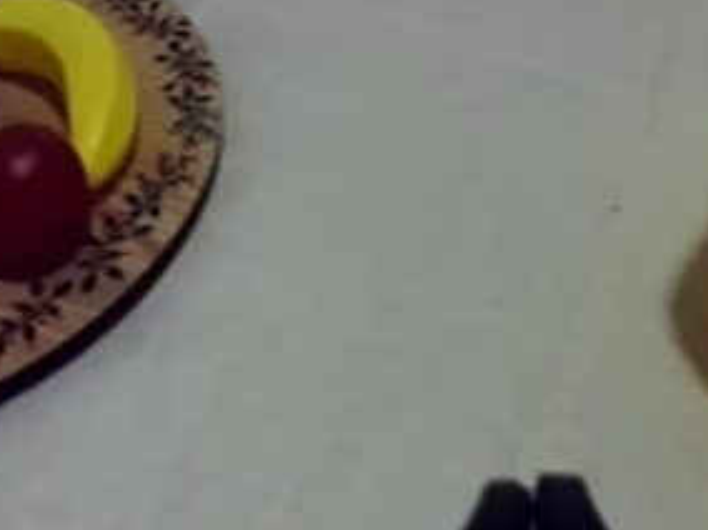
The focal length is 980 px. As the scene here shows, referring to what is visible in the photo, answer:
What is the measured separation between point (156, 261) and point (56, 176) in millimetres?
48

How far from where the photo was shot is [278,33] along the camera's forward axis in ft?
1.508

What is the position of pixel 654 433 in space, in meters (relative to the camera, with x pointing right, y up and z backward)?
(0.102, -0.058, -0.319)

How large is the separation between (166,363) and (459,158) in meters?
0.157

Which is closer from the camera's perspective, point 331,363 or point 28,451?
point 28,451

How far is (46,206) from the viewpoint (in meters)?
0.323

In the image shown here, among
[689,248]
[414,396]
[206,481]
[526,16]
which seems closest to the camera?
[206,481]

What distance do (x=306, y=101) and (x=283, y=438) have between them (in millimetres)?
173

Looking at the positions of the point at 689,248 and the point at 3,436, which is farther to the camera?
the point at 689,248

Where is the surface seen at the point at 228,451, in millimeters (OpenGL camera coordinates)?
(-41, -58, -303)

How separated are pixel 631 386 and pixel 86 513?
190 millimetres

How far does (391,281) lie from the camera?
1.174 ft

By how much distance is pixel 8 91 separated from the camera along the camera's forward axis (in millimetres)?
414

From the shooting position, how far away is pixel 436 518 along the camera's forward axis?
291 mm

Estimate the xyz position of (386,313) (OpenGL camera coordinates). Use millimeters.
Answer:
(12, -17, -347)

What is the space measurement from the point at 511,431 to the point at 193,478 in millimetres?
105

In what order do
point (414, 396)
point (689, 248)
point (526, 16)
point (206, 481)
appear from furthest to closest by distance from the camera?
point (526, 16) → point (689, 248) → point (414, 396) → point (206, 481)

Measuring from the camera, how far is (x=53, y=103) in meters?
0.406

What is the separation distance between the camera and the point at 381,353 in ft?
1.096

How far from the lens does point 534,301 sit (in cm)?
35.6

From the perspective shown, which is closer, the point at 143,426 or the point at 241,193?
the point at 143,426

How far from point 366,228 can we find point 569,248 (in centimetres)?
8.0

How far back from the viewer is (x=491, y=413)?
1.051ft
